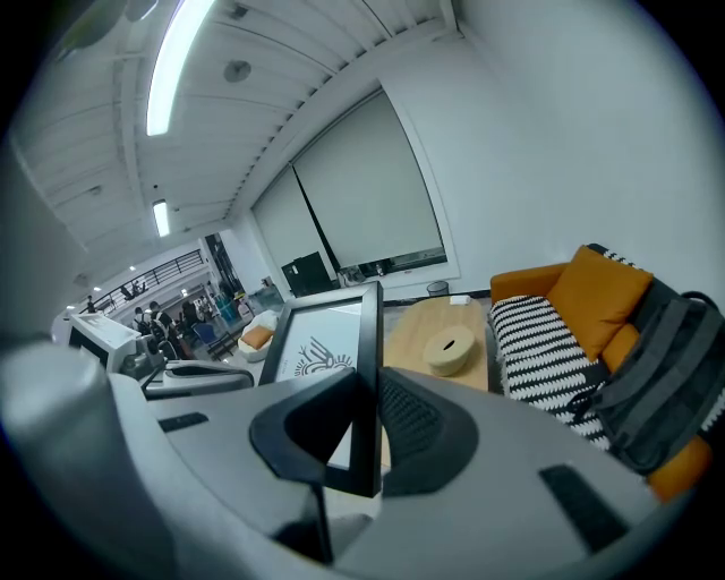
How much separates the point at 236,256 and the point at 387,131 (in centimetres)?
507.9

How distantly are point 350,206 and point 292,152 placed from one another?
1.341 m

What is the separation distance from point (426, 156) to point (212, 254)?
6446 mm

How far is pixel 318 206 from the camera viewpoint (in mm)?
2438

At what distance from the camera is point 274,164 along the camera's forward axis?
2191 millimetres

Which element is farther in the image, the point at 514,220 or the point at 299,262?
the point at 299,262

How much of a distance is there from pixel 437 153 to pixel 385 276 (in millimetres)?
1588

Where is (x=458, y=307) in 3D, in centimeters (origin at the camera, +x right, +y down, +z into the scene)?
(53.7, 11.7, 93.5)

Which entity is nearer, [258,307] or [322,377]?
[322,377]

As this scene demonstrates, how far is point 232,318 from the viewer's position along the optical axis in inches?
182.35

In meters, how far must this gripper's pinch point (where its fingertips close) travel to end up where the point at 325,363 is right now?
0.030

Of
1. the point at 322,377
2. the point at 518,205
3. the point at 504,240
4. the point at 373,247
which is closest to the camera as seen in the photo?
the point at 322,377

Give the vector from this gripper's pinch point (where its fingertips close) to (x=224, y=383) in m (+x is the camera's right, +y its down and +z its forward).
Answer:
(-0.122, 0.034, 0.010)

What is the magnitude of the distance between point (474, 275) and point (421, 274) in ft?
1.923

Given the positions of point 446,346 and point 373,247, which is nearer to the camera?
point 446,346

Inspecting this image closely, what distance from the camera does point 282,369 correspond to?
0.430ft

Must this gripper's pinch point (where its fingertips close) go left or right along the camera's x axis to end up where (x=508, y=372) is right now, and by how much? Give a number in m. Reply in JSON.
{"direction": "right", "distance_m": 0.578}

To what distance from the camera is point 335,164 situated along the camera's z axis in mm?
1975

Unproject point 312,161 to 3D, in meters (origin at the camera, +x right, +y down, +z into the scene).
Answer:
(-0.809, -1.864, 2.121)

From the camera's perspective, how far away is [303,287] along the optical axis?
205.8 cm

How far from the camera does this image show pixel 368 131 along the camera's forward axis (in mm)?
1580

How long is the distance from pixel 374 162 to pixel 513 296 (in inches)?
75.71

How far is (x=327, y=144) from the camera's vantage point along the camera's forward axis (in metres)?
1.881

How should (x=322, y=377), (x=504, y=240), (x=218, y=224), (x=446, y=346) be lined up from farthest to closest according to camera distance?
(x=218, y=224), (x=504, y=240), (x=446, y=346), (x=322, y=377)

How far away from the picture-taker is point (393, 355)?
794 mm

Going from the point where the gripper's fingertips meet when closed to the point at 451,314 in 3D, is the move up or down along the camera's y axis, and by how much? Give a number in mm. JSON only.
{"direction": "down", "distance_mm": 98}

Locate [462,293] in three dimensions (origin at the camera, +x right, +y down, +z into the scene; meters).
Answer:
(1.045, 0.069, 1.723)
